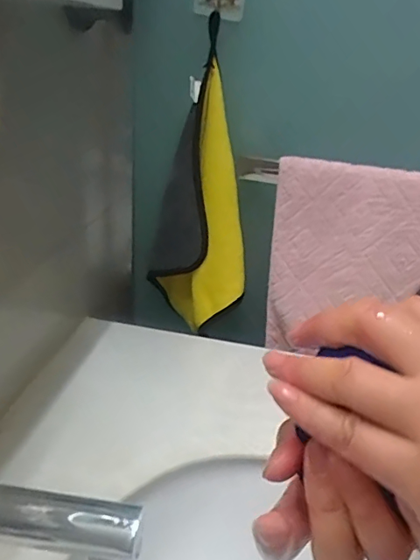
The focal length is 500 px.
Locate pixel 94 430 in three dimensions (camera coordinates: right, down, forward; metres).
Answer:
(-0.121, 0.157, 0.530)

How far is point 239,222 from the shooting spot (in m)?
0.701

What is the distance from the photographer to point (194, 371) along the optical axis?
622 mm

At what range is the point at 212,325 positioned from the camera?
761 millimetres

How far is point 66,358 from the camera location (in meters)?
0.636

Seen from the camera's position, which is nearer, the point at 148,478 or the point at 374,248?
the point at 148,478

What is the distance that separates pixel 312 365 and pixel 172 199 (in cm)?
51.5

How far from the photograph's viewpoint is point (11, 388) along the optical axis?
1.850 feet

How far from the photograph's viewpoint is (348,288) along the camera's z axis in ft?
2.188

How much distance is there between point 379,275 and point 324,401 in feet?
1.633

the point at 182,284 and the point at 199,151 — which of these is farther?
the point at 182,284

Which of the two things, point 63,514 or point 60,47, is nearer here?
point 63,514

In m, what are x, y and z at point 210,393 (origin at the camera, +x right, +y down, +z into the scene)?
(0.001, 0.130, 0.584)

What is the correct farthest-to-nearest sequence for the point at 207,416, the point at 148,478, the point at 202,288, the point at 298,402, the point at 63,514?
the point at 202,288, the point at 207,416, the point at 148,478, the point at 63,514, the point at 298,402

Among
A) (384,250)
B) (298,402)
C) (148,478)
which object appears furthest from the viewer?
(384,250)

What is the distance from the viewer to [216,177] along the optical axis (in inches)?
26.37

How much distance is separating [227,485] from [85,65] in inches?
21.29

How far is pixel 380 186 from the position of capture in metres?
0.603

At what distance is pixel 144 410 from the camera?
0.564 meters

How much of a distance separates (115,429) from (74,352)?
0.148 m

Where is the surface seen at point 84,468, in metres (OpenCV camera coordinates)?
(-0.117, 0.176, 0.477)

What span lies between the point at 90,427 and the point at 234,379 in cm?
17.0

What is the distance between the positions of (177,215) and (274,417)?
1.002 feet
